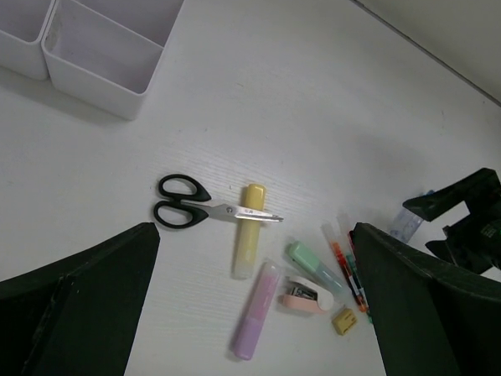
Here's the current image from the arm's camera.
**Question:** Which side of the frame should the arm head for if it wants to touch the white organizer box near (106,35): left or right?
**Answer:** Left.

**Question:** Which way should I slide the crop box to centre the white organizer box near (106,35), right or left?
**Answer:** Left.

